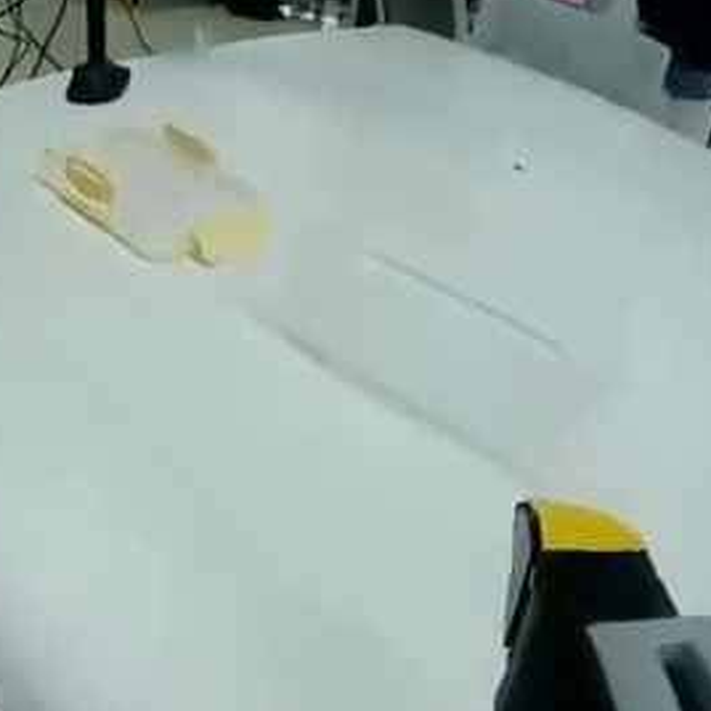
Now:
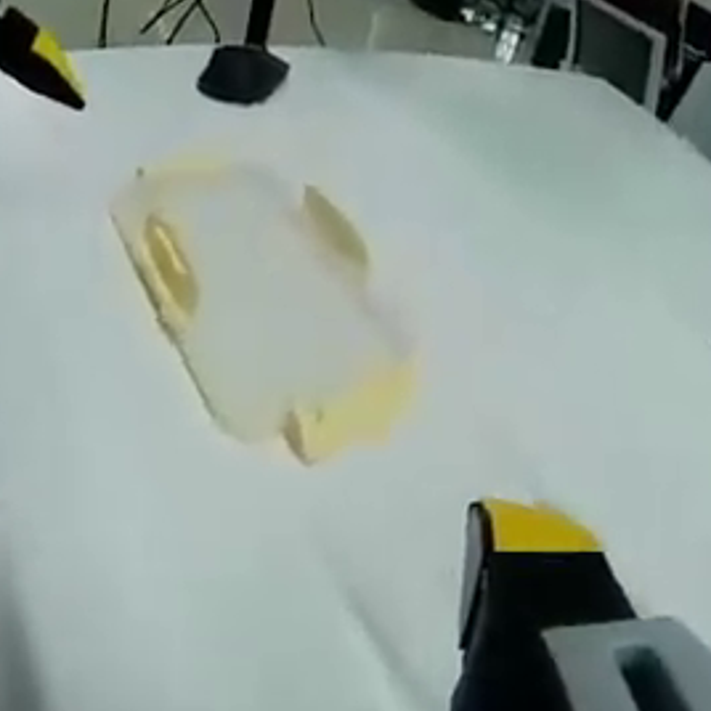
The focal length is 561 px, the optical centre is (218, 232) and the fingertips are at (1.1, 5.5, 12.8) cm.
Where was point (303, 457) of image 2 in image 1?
[205, 262]
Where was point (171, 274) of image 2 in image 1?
[90, 187]
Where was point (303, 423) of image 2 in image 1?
[202, 242]
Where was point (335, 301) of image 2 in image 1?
[203, 185]
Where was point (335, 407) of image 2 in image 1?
[217, 225]
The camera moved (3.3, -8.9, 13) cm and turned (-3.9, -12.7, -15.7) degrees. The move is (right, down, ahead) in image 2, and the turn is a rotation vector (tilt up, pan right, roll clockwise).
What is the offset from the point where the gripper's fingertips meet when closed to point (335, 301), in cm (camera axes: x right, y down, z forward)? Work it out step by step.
Match in image 1: (203, 185)
Lens distortion: small
Corrected for the turn = (203, 185) rotated by (3.9, 12.7, 15.7) degrees = (347, 160)
Shift in y = 160 - 301 = -141 px
Pixels from centre = 160 - 232 = -72 px
Depth = (focal length * move down - pixels from centre * move ahead) / shift = (561 * (-8.9) - (-72) * 13) / (-141) = (-4992.9 - (-936)) / (-141) = -4056.9 / (-141) = 28.8 cm
Right of the camera = (x - centre x) * depth / focal length = (335 - 218) * 28.8 / 561 = 6.0 cm
Down from the camera = (y - centre y) * depth / focal length = (301 - 232) * 28.8 / 561 = 3.5 cm
From the fingertips = (right, down, depth) - fingertips = (6.0, 3.5, 28.8) - (1.1, 5.5, 12.8) = (4.9, -2.0, 16.0) cm
Between the fingers? no
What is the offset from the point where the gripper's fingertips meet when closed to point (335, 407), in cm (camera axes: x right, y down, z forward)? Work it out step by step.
Match in image 1: (217, 225)
Lens distortion: small
Corrected for the turn = (217, 225) rotated by (3.9, 12.7, 15.7) degrees = (349, 204)
Shift in y = 204 - 407 = -203 px
Pixels from centre = 204 - 232 = -28 px
Depth = (focal length * move down - pixels from centre * move ahead) / shift = (561 * (-8.9) - (-28) * 13) / (-203) = (-4992.9 - (-364)) / (-203) = -4628.9 / (-203) = 22.8 cm
Right of the camera: about 5.0 cm
Down from the camera: about 7.5 cm
From the fingertips = (right, down, depth) - fingertips = (5.0, 7.5, 22.8) - (1.1, 5.5, 12.8) = (3.9, 2.0, 10.0) cm
Between the fingers? no
